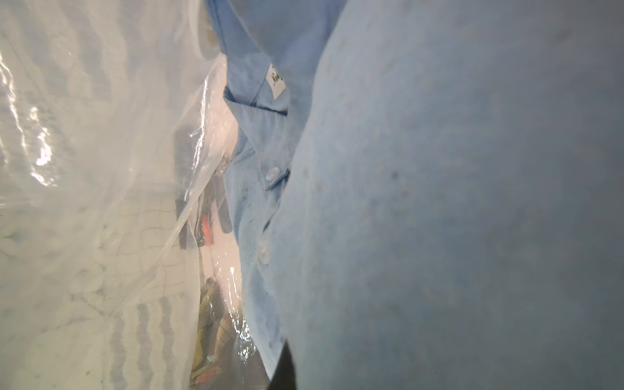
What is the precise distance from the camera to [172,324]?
662 mm

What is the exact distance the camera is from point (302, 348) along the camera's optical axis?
6.9 centimetres

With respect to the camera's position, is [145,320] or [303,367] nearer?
[303,367]

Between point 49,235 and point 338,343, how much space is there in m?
0.91

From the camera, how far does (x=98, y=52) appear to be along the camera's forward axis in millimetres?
348

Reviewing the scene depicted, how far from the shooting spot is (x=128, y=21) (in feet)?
1.06

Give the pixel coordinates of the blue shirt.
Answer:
(439,202)

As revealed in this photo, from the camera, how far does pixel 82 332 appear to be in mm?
570

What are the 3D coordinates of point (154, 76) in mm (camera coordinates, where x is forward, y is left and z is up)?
(410, 289, 203)

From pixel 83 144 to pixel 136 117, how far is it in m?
0.16

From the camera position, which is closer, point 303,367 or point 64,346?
point 303,367

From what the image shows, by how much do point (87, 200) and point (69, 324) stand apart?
1.052 feet

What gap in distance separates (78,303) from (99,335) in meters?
0.10

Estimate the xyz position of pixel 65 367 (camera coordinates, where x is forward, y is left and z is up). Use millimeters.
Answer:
(537, 599, -401)

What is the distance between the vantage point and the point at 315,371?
6.1 centimetres

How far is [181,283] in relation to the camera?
0.71 metres

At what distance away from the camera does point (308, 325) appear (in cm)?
7.6

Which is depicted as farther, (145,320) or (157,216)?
(157,216)
